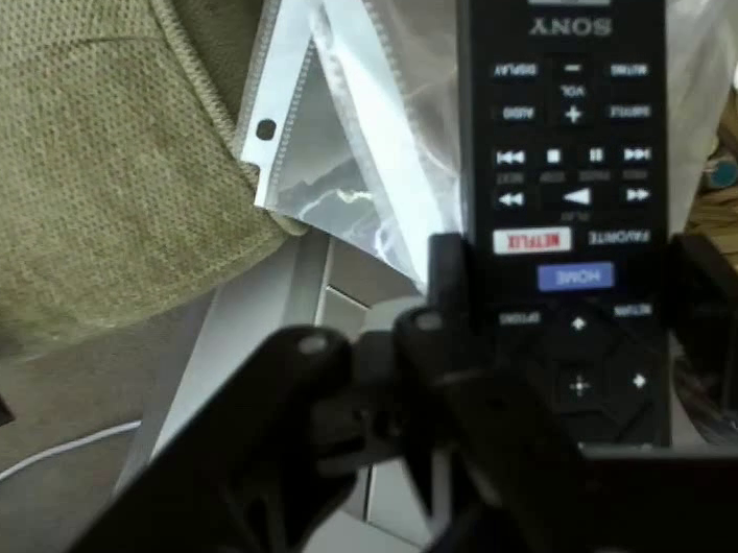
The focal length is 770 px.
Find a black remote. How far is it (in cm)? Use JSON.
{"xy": [564, 126], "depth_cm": 15.5}
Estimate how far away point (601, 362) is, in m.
0.16
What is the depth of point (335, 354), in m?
0.11
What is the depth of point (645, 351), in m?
0.16
